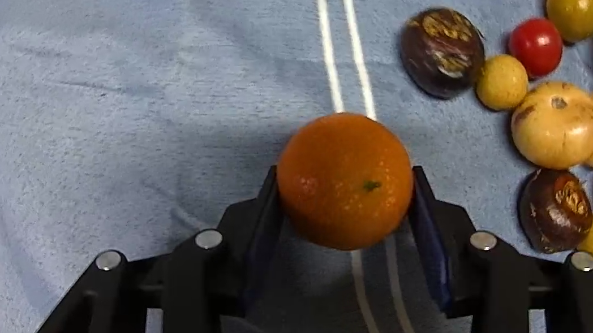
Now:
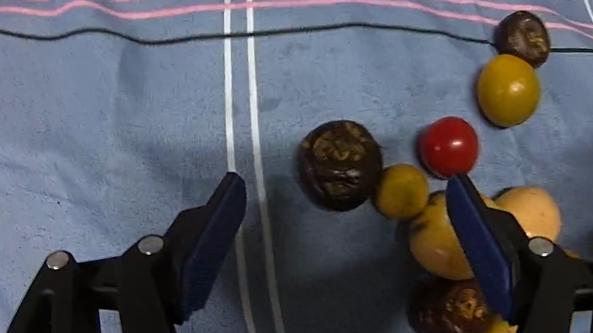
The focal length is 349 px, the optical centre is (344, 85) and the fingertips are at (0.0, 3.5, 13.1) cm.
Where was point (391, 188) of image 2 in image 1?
[496, 73]
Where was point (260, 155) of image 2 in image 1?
[358, 39]
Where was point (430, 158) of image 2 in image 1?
[521, 55]
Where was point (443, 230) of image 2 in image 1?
[550, 113]
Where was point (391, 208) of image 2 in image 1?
[495, 95]
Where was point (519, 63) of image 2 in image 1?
out of view
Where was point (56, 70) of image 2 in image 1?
out of view
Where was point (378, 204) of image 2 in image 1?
[481, 93]
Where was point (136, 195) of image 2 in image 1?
[215, 74]
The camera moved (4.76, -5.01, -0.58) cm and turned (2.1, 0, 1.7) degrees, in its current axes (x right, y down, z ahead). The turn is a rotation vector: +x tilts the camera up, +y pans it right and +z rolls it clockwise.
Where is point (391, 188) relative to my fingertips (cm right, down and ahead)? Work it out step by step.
In image 1: (496, 73)
Lens distortion: small
Corrected for the turn = (496, 73) rotated by (-2.1, 0, -1.7) degrees = (496, 81)
Shift in y = 81 - 188 = -107 px
Pixels from centre = 81 - 85 = -4 px
Depth = (focal length * move down - pixels from centre * move ahead) / shift = (349 * (-5.01) - (-4) * (-0.58)) / (-107) = (-1748.49 - 2.32) / (-107) = -1750.81 / (-107) = 16.4 cm
Right of the camera: about 2.3 cm
Down from the camera: about 5.0 cm
From the fingertips = (right, down, depth) - fingertips = (2.3, 5.0, 16.4) - (0.0, 3.5, 13.1) = (2.3, 1.5, 3.3) cm
Between the fingers? no
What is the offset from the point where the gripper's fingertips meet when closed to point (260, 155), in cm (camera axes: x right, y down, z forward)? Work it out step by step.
In image 1: (358, 39)
Lens distortion: small
Corrected for the turn = (358, 39) rotated by (-2.1, 0, -1.7) degrees = (357, 52)
Shift in y = 52 - 155 = -103 px
Pixels from centre = 52 - 85 = -33 px
Depth = (focal length * move down - pixels from centre * move ahead) / shift = (349 * (-5.01) - (-33) * (-0.58)) / (-103) = (-1748.49 - 19.14) / (-103) = -1767.63 / (-103) = 17.2 cm
Right of the camera: about -4.3 cm
Down from the camera: about 3.6 cm
From the fingertips = (right, down, depth) - fingertips = (-4.3, 3.6, 17.2) - (0.0, 3.5, 13.1) = (-4.3, 0.1, 4.1) cm
Between the fingers? no
